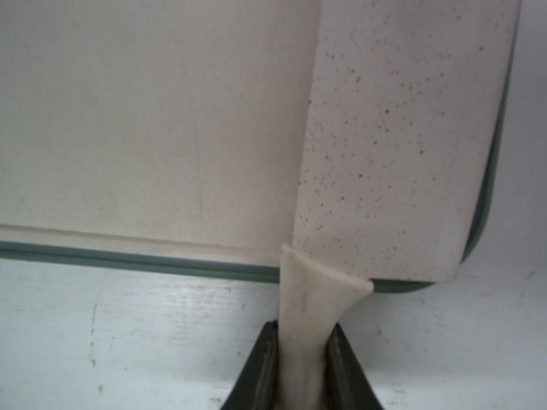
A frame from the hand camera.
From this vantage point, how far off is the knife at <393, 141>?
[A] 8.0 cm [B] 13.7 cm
[A]
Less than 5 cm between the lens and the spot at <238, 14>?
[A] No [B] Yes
[A]
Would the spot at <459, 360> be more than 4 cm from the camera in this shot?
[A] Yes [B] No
[A]
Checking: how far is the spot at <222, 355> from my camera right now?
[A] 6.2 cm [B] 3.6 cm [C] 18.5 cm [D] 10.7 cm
[D]
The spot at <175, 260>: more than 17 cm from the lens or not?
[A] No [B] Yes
[A]
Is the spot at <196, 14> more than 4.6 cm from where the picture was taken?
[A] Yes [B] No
[A]
